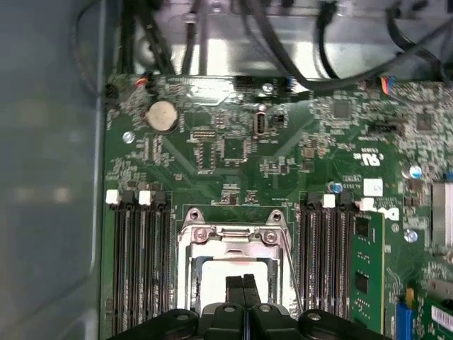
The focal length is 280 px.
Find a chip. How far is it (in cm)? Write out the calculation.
Location: (362, 229)
Edges: (361, 235), (362, 217)
Size in pixels = √((362 - 361)² + (235 - 217)²) = 18 px
Actual size ≈ 1.1 cm
Distance from the camera = focal length × actual size / size in pixels = 280 × 1.1 / 18 = 17.1 cm
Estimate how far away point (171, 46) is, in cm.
21.2
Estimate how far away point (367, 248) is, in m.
0.17
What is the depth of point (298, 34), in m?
0.21
